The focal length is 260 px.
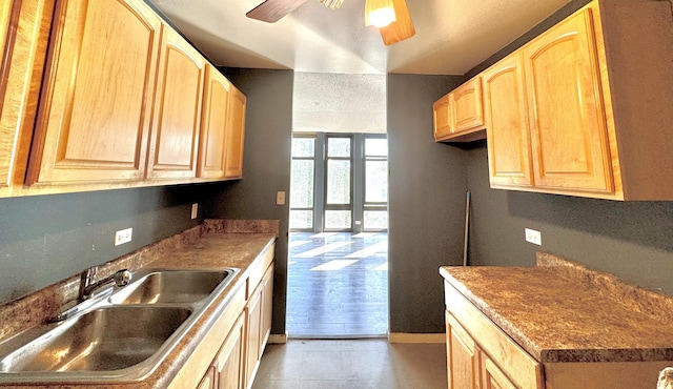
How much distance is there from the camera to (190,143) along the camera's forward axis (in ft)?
4.86

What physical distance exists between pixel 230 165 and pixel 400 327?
6.99 feet

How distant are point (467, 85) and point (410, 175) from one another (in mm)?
900

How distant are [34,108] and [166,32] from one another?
75 centimetres

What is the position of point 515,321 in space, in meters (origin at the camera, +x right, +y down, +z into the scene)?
(0.67, 0.47, 0.97)

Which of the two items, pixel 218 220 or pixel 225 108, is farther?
pixel 218 220

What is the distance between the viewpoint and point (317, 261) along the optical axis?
5.02 meters

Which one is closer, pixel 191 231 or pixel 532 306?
pixel 532 306

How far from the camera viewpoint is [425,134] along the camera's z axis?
2.55 metres

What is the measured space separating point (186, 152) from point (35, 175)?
0.80 m

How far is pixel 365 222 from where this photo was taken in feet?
25.9

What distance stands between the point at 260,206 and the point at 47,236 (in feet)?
4.94

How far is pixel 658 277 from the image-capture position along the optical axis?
1077 millimetres

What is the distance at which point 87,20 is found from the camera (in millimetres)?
793

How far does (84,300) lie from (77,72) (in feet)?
2.96

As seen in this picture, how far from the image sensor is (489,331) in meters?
1.08

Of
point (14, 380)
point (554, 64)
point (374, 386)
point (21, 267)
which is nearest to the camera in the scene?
point (14, 380)

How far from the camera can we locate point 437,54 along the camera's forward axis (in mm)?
2178

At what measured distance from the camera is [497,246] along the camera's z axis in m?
2.12

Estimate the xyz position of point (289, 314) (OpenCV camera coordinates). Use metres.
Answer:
(-0.54, 1.38, 2.95)

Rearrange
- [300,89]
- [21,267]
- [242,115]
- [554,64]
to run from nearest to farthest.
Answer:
1. [21,267]
2. [554,64]
3. [242,115]
4. [300,89]

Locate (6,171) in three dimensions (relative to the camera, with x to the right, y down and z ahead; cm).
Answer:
(-78, -5, 61)

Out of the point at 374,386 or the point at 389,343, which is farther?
the point at 389,343
